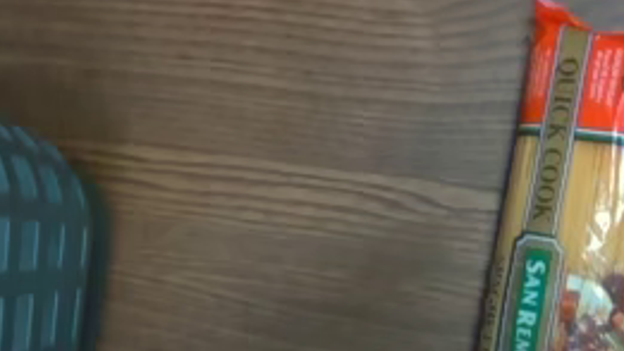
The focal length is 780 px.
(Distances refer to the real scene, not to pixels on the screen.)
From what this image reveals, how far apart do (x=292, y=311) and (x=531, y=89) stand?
0.172m

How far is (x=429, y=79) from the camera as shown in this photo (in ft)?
1.369

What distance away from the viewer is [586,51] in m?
0.360

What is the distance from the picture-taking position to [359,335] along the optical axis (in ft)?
1.355

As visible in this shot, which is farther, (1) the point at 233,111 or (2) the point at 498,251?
(1) the point at 233,111

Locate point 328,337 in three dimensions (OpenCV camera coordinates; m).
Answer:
(0.010, 0.088, 0.418)

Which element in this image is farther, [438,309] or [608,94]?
[438,309]

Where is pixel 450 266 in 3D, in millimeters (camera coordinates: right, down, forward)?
(74, 48, 403)

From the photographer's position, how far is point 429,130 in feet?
1.360

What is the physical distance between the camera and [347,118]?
42.7cm

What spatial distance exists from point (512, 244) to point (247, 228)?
14.7 cm

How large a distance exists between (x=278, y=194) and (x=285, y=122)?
0.128 feet

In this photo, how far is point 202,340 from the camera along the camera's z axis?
0.437 meters

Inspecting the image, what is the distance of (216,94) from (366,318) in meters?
0.148

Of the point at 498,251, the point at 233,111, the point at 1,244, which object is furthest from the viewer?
the point at 233,111

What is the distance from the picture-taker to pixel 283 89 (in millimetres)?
439

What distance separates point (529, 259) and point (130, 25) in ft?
0.846

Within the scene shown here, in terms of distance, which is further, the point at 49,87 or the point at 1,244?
the point at 49,87

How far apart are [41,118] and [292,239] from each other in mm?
161

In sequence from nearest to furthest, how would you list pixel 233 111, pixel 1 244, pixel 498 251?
pixel 1 244
pixel 498 251
pixel 233 111

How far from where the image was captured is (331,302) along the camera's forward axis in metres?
0.419

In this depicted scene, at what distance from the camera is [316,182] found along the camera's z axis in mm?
428

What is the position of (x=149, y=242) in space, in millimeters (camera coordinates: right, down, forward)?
(-88, 38, 450)
